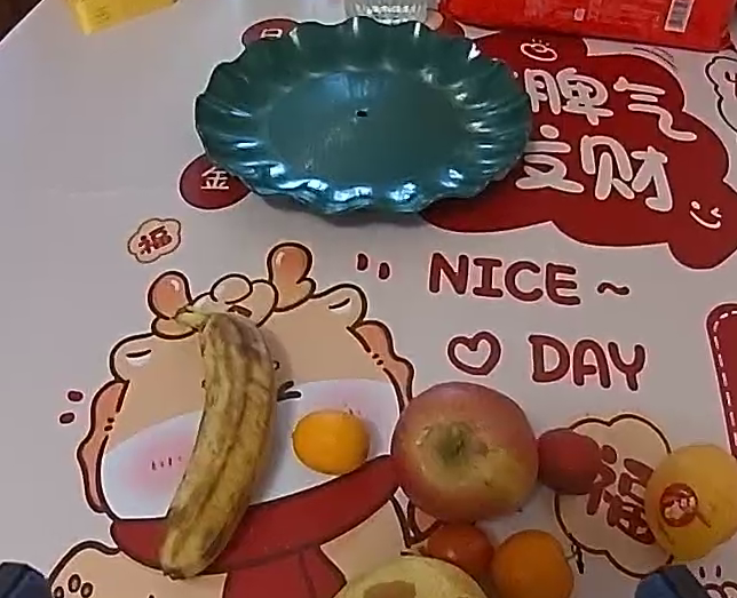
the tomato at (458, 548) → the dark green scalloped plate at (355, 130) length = 31.7cm
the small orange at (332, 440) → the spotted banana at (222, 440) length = 5.2cm
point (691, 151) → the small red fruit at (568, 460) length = 32.7cm
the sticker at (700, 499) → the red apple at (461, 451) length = 11.4cm
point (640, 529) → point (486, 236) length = 20.9cm
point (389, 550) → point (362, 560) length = 1.4cm
